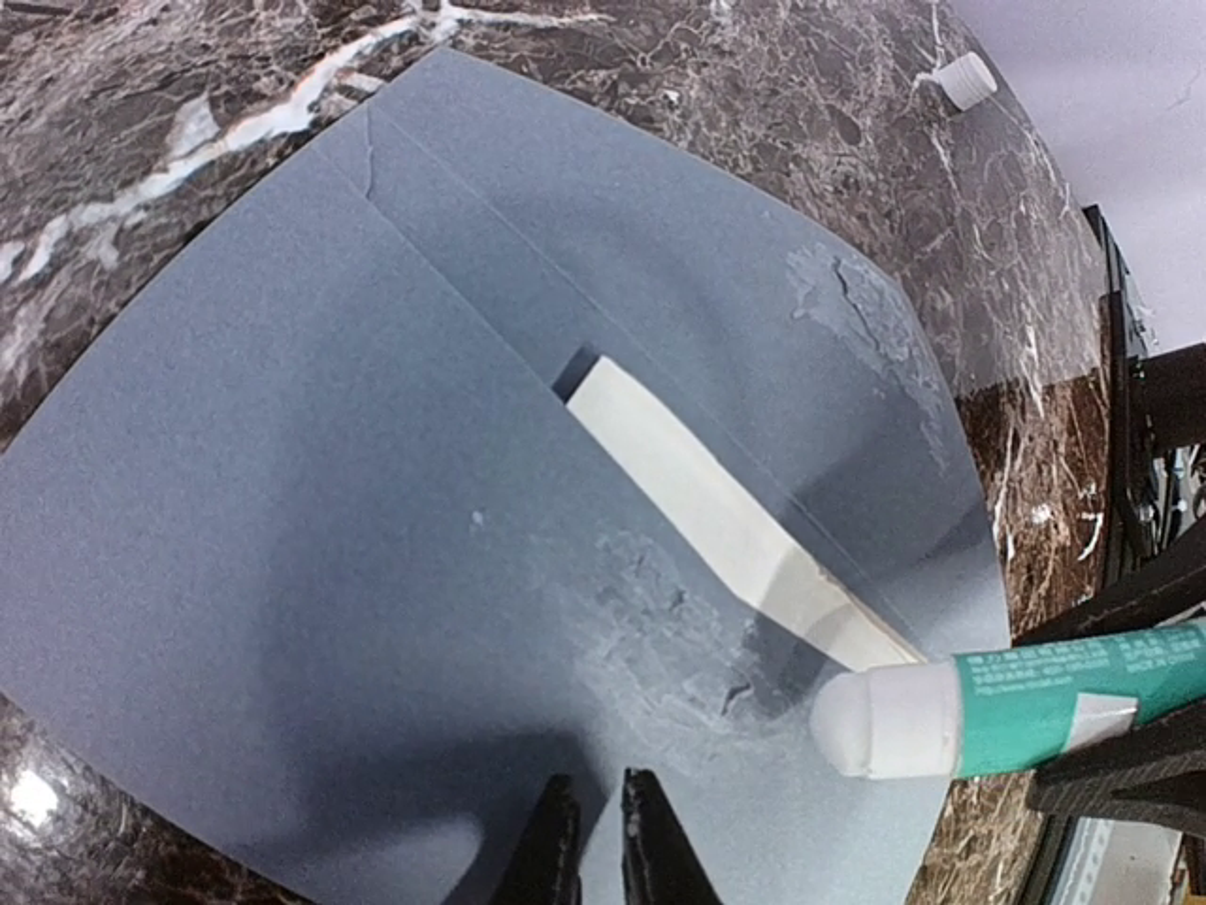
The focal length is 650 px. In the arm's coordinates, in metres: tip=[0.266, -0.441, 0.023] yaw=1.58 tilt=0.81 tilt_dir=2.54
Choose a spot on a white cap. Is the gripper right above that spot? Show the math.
White cap: pixel (886, 724)
Going straight down, the gripper lands at: (584, 789)
Gap right in the picture: about 0.041 m
Gap up in the picture: about 0.009 m
Picture right, in the arm's axes = (cos(yaw), sin(yaw)) = (cos(1.58), sin(1.58)) = (-0.009, 1.000)
Picture up, in the arm's axes = (-sin(yaw), cos(yaw)) = (-1.000, -0.009)
Move = gap right * picture right + gap up * picture up = 0.041 * (-0.009, 1.000) + 0.009 * (-1.000, -0.009) = (-0.009, 0.041) m
New position = tip + move = (0.266, -0.441) + (-0.009, 0.041) = (0.257, -0.400) m
Length of the move = sqrt((-0.009)^2 + 0.041^2) = 0.042 m
Lined up (within 0.02 m)? 0.042 >= 0.02, so no
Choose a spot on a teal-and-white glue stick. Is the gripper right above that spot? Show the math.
Teal-and-white glue stick: pixel (1003, 711)
Going straight down, the gripper lands at: (584, 789)
Gap right in the picture: about 0.052 m
Gap up in the picture: about 0.009 m
Picture right, in the arm's axes = (cos(yaw), sin(yaw)) = (cos(1.58), sin(1.58)) = (-0.009, 1.000)
Picture up, in the arm's axes = (-sin(yaw), cos(yaw)) = (-1.000, -0.009)
Move = gap right * picture right + gap up * picture up = 0.052 * (-0.009, 1.000) + 0.009 * (-1.000, -0.009) = (-0.009, 0.052) m
New position = tip + move = (0.266, -0.441) + (-0.009, 0.052) = (0.257, -0.389) m
Length of the move = sqrt((-0.009)^2 + 0.052^2) = 0.053 m
Lined up (within 0.02 m)? 0.053 >= 0.02, so no
